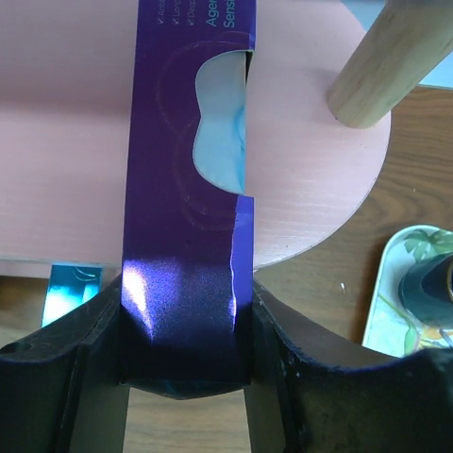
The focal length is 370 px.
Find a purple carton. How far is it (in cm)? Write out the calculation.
Pixel: (185, 318)
Opposite edges: (125, 197), (252, 199)
Apparent size = √((252 - 125)² + (199 - 197)²) = 127 px
Real size ≈ 4.0 cm
Depth = focal length × real size / apparent size = 370 × 4.0 / 127 = 11.7 cm
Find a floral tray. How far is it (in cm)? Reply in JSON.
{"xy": [394, 332], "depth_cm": 35.0}
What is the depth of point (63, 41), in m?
0.190
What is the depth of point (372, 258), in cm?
37.1
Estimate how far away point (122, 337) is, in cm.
10.8
